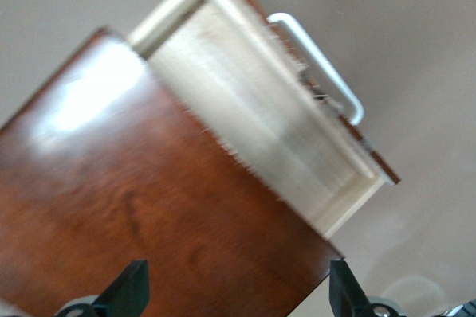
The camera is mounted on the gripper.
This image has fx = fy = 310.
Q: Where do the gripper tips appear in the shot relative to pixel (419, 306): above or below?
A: above
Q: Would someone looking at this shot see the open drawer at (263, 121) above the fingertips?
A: yes
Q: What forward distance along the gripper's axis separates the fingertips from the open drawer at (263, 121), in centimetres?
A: ~24.0 centimetres
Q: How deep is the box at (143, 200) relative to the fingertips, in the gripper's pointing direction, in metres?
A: ~0.135 metres
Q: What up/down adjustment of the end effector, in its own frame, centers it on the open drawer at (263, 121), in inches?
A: up: 3.4 inches
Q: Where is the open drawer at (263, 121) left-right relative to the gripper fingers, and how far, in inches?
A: right: 0.7 inches
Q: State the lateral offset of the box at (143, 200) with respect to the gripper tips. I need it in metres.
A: left: 0.100 metres
